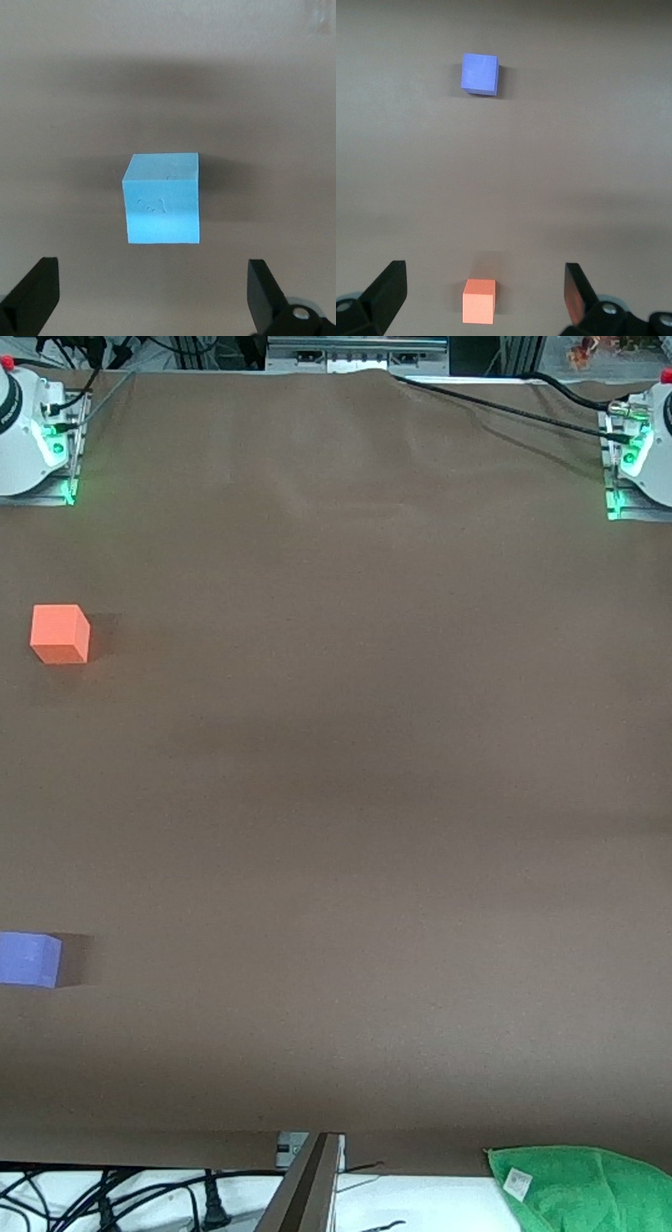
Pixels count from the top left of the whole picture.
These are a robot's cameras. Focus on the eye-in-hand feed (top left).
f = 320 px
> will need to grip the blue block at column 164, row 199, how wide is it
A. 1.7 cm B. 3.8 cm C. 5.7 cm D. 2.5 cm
C
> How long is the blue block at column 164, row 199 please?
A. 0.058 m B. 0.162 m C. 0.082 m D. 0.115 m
C
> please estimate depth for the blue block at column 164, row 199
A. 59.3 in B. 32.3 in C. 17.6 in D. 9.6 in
D
